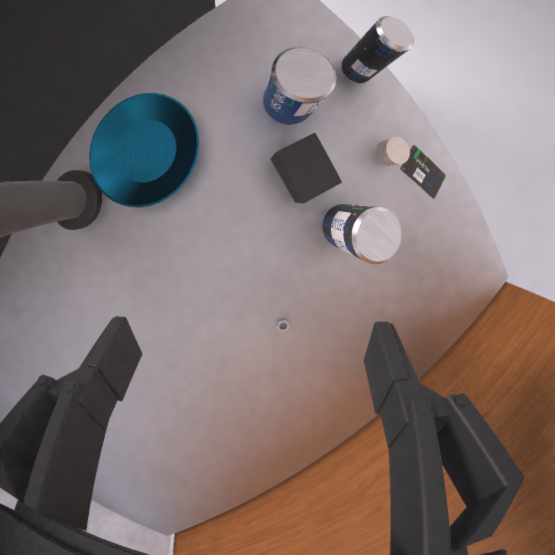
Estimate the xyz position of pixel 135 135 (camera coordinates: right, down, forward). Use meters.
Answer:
(-0.203, -0.203, 0.339)

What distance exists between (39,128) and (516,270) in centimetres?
265.2

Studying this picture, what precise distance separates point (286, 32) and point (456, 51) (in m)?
1.736

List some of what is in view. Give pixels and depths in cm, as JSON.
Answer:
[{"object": "card", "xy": [423, 171], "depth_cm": 41.5}, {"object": "nut", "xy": [282, 321], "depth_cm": 43.9}, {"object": "cylinder", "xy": [392, 152], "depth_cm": 36.7}, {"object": "plate", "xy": [144, 150], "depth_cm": 34.8}, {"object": "can", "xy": [363, 231], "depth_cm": 30.1}, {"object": "box", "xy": [305, 168], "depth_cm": 33.5}]

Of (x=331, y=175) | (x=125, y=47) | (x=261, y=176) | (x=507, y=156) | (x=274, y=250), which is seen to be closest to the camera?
(x=331, y=175)

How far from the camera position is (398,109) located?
382 mm

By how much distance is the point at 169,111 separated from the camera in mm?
329

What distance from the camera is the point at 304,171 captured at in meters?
0.335

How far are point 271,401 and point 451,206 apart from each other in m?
0.485

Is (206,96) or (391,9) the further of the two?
(391,9)

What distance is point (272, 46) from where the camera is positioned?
332mm

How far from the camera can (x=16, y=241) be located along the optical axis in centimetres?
34.6

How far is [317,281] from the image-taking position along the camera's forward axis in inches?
17.35

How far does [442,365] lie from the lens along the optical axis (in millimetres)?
548

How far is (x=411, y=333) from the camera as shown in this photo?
49.7 cm

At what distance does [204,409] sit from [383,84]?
2.109ft

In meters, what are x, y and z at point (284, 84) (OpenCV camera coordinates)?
(0.008, -0.206, 0.258)

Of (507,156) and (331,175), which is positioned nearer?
(331,175)
